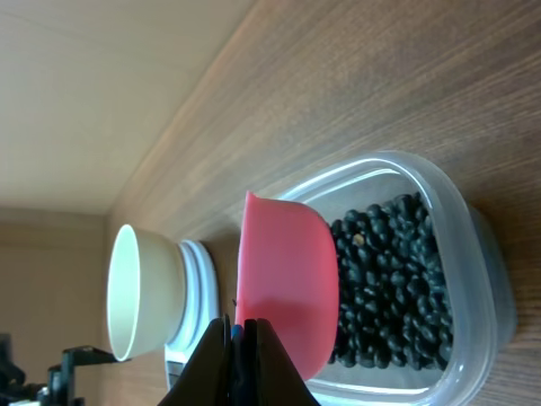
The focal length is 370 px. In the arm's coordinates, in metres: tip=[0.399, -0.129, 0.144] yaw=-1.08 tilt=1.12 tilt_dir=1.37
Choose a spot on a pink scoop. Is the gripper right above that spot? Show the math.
Pink scoop: at (294, 263)
Spot straight below the gripper: (510, 308)
Gap right in the picture ≈ -0.011 m
Gap up in the picture ≈ 0.020 m
Picture right, in the arm's axes = (cos(yaw), sin(yaw)) = (cos(-1.08), sin(-1.08)) = (0.471, -0.882)
Picture up, in the arm's axes = (-sin(yaw), cos(yaw)) = (0.882, 0.471)
Move = gap right · picture right + gap up · picture up = -0.011 · (0.471, -0.882) + 0.020 · (0.882, 0.471) = (0.012, 0.019) m
Target = tip + move = (0.399, -0.129) + (0.012, 0.019) = (0.411, -0.110) m
Length of the move = √(0.012² + 0.019²) = 0.022 m
Lined up (within 0.02 m)? 0.022 ≥ 0.02, so no
